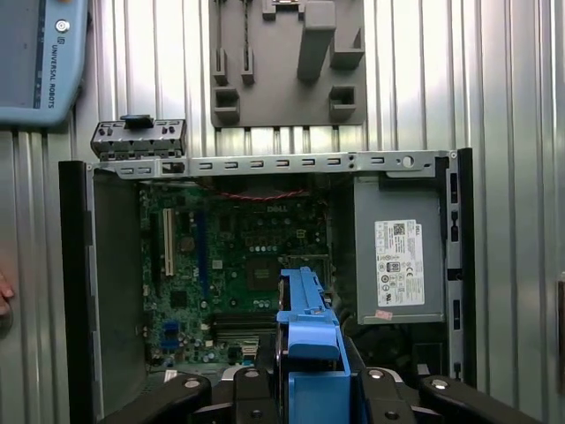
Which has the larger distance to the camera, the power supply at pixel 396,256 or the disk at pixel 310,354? The power supply
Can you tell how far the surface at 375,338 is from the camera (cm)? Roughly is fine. 47 centimetres
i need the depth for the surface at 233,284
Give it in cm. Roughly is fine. 46 centimetres
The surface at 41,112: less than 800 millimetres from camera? Yes
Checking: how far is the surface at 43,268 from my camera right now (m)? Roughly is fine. 0.47 metres
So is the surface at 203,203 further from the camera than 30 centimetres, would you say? Yes
